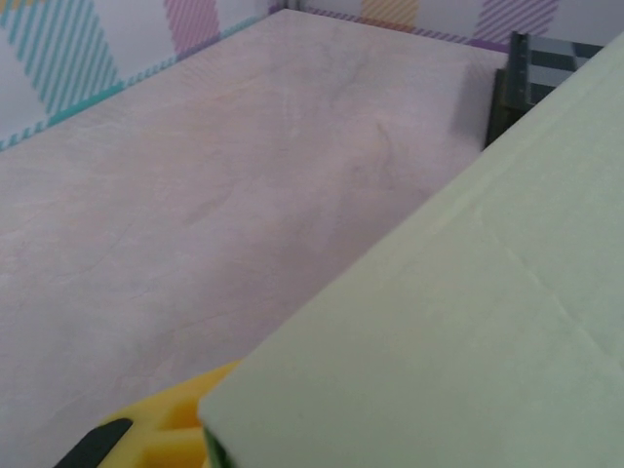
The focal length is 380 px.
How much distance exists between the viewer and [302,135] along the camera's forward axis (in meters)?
0.33

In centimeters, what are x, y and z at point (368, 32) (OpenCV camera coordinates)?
(8.2, -27.1, 50.9)

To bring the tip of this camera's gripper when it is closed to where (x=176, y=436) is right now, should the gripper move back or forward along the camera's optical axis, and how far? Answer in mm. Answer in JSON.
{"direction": "back", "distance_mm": 33}

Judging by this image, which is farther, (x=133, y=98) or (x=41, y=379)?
(x=133, y=98)

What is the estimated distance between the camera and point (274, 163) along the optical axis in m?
0.30

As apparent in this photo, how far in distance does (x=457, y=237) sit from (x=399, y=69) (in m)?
0.42

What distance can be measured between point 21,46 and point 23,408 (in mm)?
305

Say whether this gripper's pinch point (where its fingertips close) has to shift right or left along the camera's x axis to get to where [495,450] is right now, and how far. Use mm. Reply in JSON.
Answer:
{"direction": "right", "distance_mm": 20}

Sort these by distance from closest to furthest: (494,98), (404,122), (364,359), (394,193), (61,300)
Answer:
(364,359)
(61,300)
(394,193)
(404,122)
(494,98)

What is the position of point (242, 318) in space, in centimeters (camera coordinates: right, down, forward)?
(-3.4, 4.4, 20.3)

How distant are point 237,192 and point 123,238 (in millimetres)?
81

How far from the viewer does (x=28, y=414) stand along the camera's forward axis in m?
0.17

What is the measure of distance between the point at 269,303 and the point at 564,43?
1.314ft

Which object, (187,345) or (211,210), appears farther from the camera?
(211,210)

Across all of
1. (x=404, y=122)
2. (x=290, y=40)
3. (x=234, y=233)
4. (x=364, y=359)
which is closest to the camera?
(x=364, y=359)

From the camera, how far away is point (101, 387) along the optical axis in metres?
0.18

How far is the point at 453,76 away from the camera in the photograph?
418mm

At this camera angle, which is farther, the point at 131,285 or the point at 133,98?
the point at 133,98

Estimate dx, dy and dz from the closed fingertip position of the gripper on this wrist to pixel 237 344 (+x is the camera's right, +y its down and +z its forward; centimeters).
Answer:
(-3.6, 2.0, 10.0)

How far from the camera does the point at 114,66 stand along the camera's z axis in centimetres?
40.1

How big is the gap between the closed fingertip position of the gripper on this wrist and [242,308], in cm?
12.0

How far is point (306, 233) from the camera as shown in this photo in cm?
24.8

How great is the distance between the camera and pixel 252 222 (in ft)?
0.83

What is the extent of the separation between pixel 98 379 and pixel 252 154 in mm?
193

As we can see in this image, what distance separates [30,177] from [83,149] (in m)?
0.04

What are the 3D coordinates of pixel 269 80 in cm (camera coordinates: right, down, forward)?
(-3.9, -16.3, 40.1)

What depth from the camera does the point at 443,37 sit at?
55.7cm
